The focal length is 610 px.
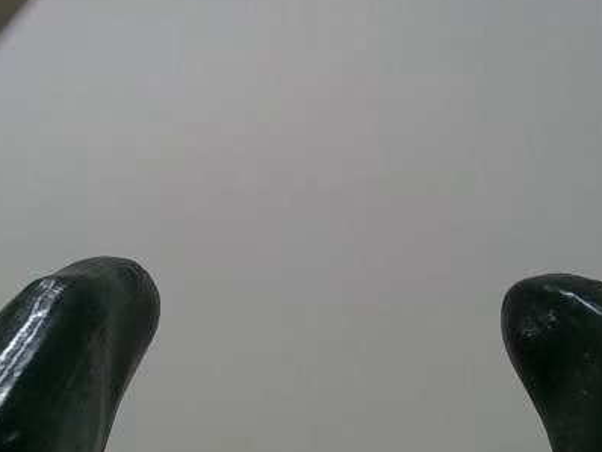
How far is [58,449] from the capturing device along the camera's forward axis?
0.066 m

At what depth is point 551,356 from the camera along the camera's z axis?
8.9 cm

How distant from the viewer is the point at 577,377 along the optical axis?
83mm

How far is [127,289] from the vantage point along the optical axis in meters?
0.085

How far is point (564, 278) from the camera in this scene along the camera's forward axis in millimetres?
92

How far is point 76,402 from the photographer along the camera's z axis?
70mm

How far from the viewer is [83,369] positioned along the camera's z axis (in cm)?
7.2

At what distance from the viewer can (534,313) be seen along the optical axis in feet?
0.305
